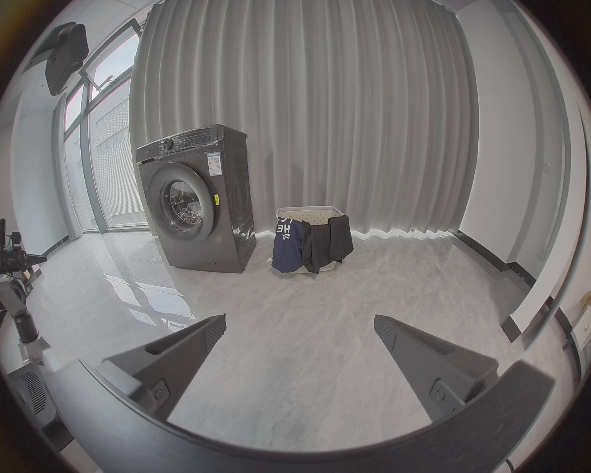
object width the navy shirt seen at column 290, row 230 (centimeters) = 14.0
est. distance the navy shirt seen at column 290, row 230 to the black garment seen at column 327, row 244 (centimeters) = 21.6
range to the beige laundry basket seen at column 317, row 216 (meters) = 1.067
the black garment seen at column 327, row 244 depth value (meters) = 0.846
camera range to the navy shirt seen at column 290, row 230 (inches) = 30.7
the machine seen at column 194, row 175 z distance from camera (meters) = 0.665
